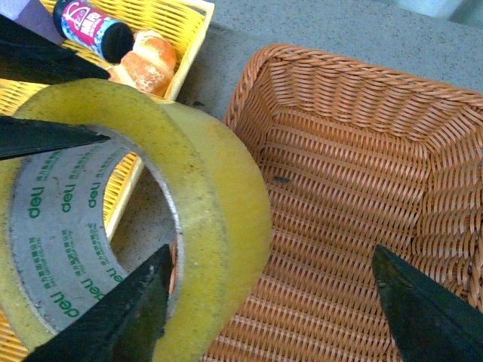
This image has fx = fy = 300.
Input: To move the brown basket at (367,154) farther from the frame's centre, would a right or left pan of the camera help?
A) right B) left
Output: B) left
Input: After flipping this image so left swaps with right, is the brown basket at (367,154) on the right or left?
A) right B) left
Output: B) left
